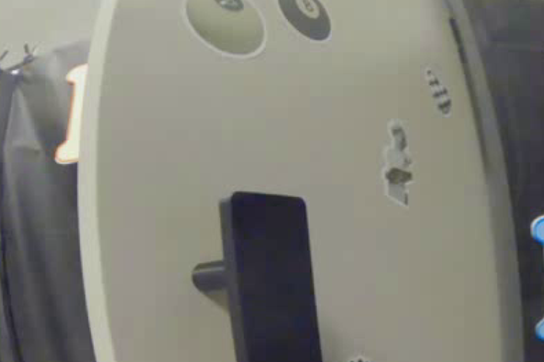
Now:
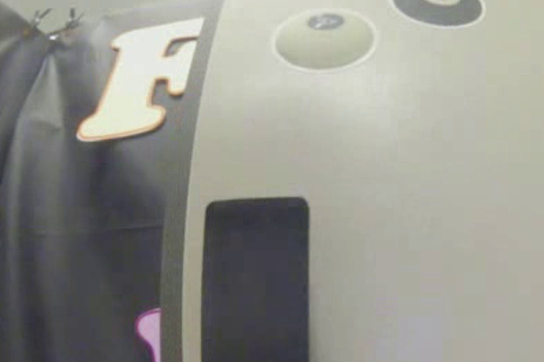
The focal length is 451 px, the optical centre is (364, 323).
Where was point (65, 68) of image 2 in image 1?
[31, 98]
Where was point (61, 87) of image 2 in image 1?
[31, 115]
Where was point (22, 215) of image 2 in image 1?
[24, 222]
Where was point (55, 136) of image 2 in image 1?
[37, 158]
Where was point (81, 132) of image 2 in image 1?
[58, 156]
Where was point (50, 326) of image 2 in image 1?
[60, 304]
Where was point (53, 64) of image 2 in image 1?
[20, 95]
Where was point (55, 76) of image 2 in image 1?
[25, 106]
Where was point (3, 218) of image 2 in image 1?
[9, 227]
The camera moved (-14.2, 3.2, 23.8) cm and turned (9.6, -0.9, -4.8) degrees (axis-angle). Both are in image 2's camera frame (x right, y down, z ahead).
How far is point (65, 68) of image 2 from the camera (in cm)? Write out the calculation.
Same point in image 1: (31, 98)
Lens distortion: too large to triangulate
Estimated depth ≈ 63.1 cm
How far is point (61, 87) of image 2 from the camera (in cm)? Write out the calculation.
Same point in image 1: (31, 115)
Lens distortion: too large to triangulate
Estimated depth ≈ 63.1 cm
